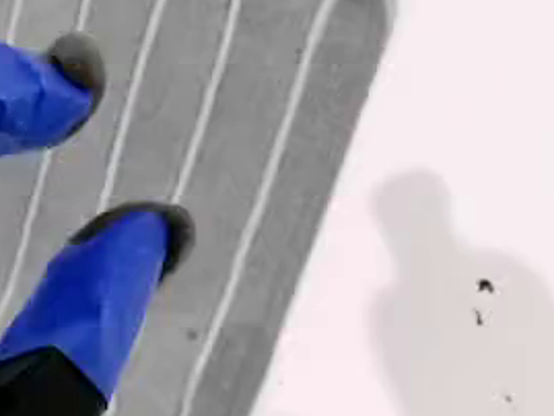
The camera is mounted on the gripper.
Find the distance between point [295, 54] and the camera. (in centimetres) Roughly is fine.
The camera is 23 cm from point [295, 54].
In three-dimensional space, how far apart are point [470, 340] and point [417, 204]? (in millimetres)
Just about 35 mm.
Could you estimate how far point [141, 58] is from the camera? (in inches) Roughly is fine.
Depth: 10 in.
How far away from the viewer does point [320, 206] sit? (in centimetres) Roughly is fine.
I'd say 24 cm.
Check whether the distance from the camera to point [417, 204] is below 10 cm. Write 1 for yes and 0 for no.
0
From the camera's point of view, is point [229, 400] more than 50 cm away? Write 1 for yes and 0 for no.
0
